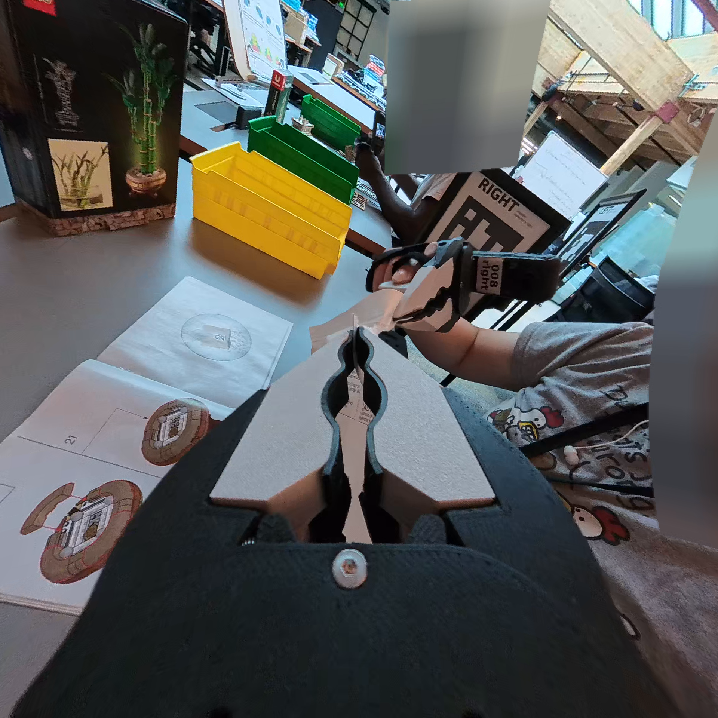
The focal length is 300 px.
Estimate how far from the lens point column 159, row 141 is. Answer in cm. Approximately 43.9 cm.
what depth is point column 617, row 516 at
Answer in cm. Approximately 29.2 cm.
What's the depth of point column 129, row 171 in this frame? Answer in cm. Approximately 42.6 cm.
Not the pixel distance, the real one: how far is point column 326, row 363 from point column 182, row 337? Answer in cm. Approximately 35.7 cm.
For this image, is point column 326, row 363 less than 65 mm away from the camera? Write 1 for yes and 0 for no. 0
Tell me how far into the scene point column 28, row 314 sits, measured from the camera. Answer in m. Approximately 0.319 m.
